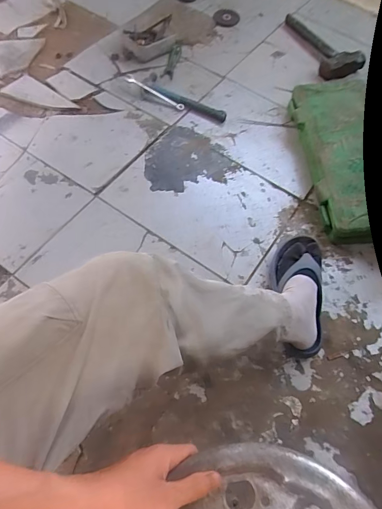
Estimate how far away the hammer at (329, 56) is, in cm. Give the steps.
Opposite edges: (284, 23), (364, 65)
Actual span across the line of sight ≈ 28.3 cm
Apparent span = √((364 - 284)² + (65 - 23)²) = 90 px
Focal length ≈ 360 px
Distance = focal length × actual span / apparent span = 360 × 28.3 / 90 = 113.2 cm
